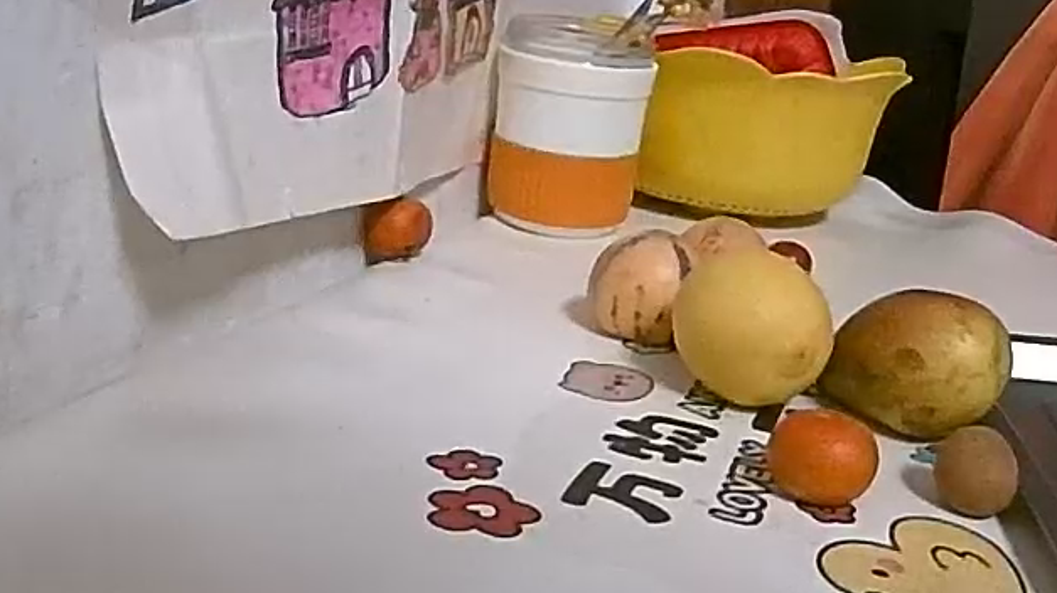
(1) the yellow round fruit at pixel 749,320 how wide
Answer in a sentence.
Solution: The yellow round fruit at pixel 749,320 has a width of 54 mm.
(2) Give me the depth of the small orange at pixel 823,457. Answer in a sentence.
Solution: The small orange at pixel 823,457 appears at a camera distance of 360 mm.
